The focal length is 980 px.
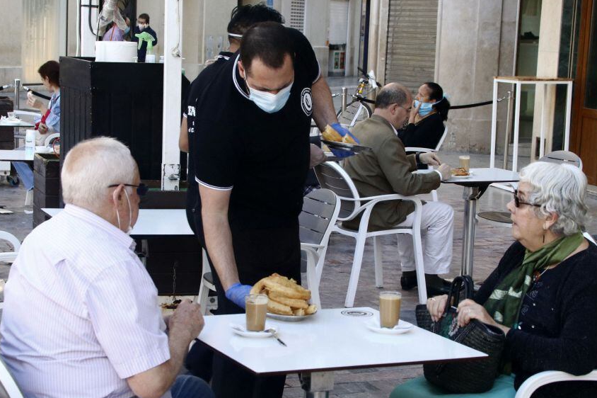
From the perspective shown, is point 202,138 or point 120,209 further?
point 202,138

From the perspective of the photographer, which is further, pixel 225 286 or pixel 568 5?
pixel 568 5

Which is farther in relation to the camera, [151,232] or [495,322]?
[151,232]

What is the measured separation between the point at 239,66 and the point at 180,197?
209 cm

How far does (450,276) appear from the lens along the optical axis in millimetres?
7698

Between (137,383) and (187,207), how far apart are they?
168 centimetres

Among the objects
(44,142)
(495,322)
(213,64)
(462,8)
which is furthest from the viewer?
(462,8)

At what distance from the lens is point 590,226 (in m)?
9.67

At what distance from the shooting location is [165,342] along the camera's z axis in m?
2.63

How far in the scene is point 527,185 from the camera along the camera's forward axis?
11.0ft

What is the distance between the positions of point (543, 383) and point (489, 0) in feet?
40.8

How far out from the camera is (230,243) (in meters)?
3.62

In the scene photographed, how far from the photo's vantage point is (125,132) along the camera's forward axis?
6352mm

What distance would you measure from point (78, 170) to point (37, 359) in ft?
1.73

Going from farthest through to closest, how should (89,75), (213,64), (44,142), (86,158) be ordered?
(44,142), (89,75), (213,64), (86,158)

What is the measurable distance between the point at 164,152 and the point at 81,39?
386cm

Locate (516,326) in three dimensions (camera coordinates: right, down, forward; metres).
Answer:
(0.75, 0.44, 3.37)

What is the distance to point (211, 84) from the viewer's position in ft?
12.2

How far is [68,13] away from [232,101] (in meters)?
22.6

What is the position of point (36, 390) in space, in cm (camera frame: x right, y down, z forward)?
(-70, 51, 262)

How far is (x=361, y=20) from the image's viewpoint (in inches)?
1436

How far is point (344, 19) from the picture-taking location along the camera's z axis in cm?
3590

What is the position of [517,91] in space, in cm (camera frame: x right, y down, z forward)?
(251, -123, 1128)
